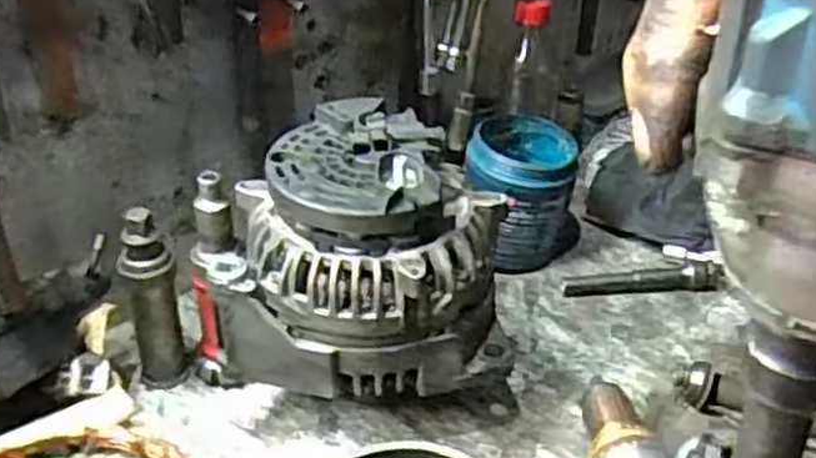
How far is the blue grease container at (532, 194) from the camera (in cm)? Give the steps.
Edge pixels: (520, 112), (520, 274)
Actual size ≈ 13.7 cm
Size in the image = 274 - 112 = 162 px
Focal length ≈ 900 px
Distance from the camera = focal length · actual size / size in the image = 900 · 13.7 / 162 = 76.1 cm
